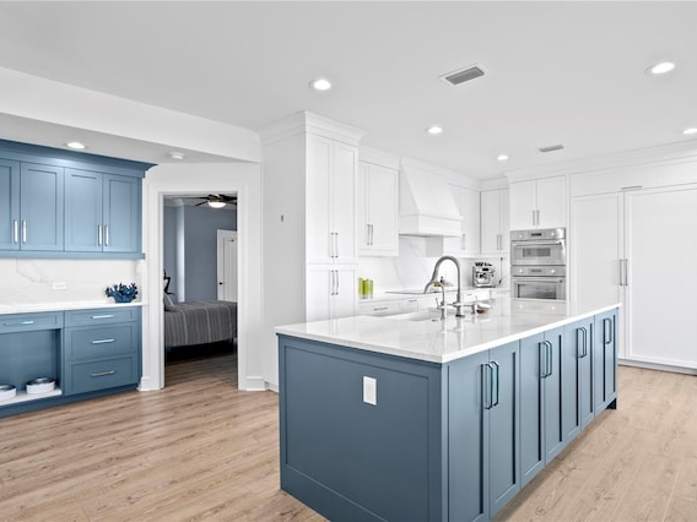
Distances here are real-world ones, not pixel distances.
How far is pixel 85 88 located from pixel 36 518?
286cm

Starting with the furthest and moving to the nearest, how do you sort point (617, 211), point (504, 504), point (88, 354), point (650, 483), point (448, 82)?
point (617, 211) → point (88, 354) → point (448, 82) → point (650, 483) → point (504, 504)

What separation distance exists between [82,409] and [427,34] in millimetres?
4022

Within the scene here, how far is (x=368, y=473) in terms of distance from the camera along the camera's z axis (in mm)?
1957

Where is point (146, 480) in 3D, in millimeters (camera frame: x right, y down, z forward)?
(-1177, 1285, 2525)

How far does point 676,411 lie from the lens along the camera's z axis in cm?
366

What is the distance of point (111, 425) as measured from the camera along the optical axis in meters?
3.39

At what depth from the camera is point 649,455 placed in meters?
2.82

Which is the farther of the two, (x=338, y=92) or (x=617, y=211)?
(x=617, y=211)

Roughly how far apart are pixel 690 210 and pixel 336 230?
156 inches

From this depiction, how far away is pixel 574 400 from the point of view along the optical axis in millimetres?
2843

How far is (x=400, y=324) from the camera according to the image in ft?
8.24

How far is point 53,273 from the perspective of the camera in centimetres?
405

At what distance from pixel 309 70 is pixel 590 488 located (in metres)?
3.13

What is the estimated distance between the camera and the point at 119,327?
4155 millimetres

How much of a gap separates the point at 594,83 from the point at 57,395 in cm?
510

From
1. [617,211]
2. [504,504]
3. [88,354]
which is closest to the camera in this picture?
[504,504]

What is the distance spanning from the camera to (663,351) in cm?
495

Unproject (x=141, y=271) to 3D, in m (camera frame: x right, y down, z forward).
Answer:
(-2.13, 0.11, 4.47)

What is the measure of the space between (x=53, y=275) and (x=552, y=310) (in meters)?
4.36

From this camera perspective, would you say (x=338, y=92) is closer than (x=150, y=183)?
Yes

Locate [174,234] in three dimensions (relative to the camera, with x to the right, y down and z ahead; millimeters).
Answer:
(-3505, -532, 8737)
